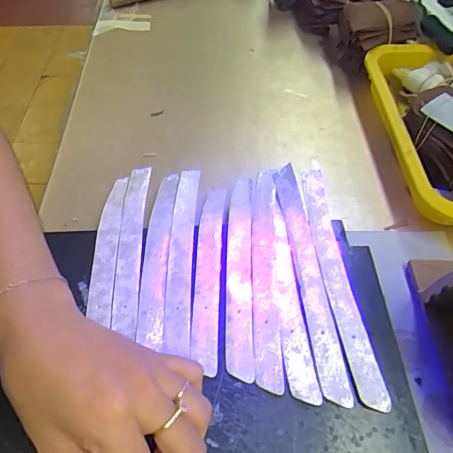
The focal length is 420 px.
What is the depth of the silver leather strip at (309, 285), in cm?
31.5
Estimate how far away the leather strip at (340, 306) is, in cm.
31.5
